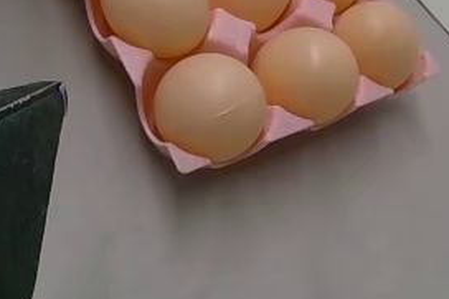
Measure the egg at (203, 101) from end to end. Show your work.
Physical size ~ 3.9 cm
Edge pixels: (160, 80), (261, 130)
Size in pixels = sqrt((261 - 160)**2 + (130 - 80)**2) = 113 px
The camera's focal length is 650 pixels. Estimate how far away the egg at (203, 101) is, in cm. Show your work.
Depth = focal length * physical size / size in pixels = 650 * 3.9 / 113 = 22.4 cm
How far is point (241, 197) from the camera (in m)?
0.246
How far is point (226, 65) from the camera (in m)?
0.232
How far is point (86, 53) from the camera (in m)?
0.270
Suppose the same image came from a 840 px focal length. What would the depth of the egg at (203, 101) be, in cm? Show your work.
Depth = focal length * physical size / size in pixels = 840 * 3.9 / 113 = 29.0 cm
